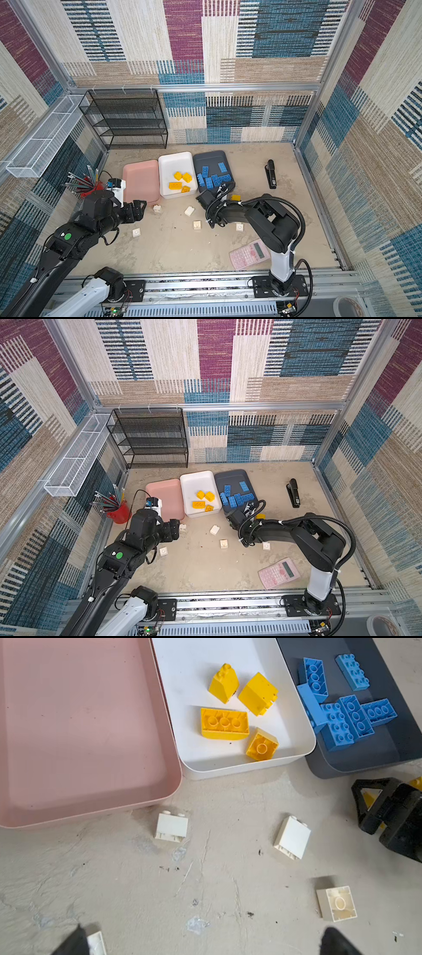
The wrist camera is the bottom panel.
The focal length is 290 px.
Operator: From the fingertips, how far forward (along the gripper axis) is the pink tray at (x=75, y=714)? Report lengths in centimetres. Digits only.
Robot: 28.5
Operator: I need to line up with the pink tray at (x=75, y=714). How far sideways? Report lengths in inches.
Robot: left by 6.0
